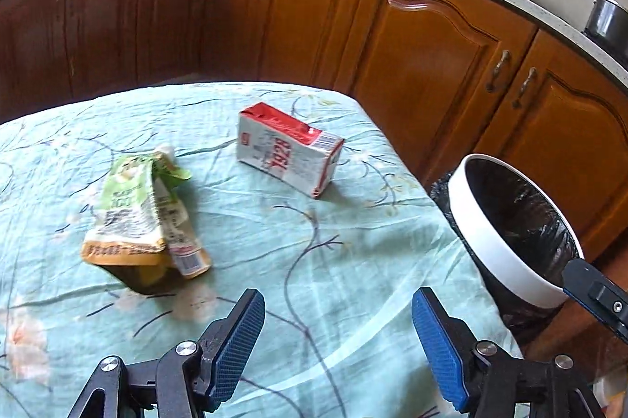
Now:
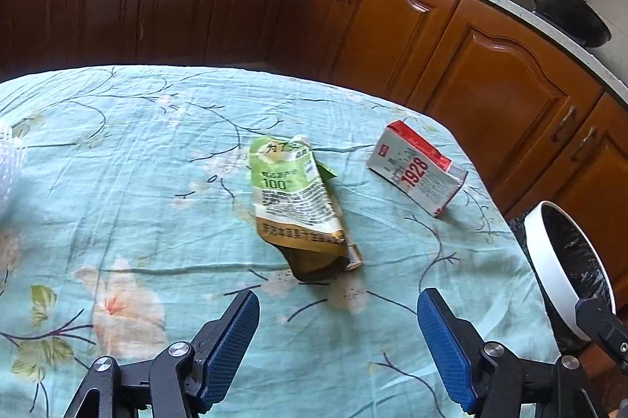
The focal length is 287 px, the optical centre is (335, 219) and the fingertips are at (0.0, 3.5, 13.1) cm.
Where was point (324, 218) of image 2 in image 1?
[151, 228]
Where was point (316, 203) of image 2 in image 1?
[147, 213]
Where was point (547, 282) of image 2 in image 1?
[480, 249]
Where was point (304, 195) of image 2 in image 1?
[142, 207]
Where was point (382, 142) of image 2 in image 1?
[241, 130]
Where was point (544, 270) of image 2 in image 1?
[474, 235]
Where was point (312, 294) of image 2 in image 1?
[159, 306]
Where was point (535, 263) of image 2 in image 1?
[463, 228]
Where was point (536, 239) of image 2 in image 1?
[461, 200]
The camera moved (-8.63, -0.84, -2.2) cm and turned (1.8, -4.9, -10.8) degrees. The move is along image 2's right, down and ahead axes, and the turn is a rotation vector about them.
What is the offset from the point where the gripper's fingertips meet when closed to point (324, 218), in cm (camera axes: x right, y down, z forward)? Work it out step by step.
Same point in image 1: (151, 228)
Lens distortion: too large to triangulate
Depth: about 17.0 cm
Right of the camera = (x - centre x) * depth / focal length = (324 - 335) * 17.0 / 287 = -0.7 cm
Down from the camera = (y - centre y) * depth / focal length = (218 - 219) * 17.0 / 287 = -0.1 cm
From the fingertips = (right, down, depth) - fingertips = (-0.7, -0.1, 17.0) - (0.0, 3.5, 13.1) = (-0.7, -3.6, 3.9) cm
Between the fingers? no
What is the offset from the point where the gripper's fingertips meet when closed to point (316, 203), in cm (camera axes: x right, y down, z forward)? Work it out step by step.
Same point in image 1: (147, 213)
Lens distortion: too large to triangulate
Depth: about 17.7 cm
Right of the camera = (x - centre x) * depth / focal length = (316 - 335) * 17.7 / 287 = -1.2 cm
Down from the camera = (y - centre y) * depth / focal length = (203 - 219) * 17.7 / 287 = -1.0 cm
From the fingertips = (right, down, depth) - fingertips = (-1.2, -1.0, 17.7) - (0.0, 3.5, 13.1) = (-1.2, -4.5, 4.6) cm
Between the fingers? no
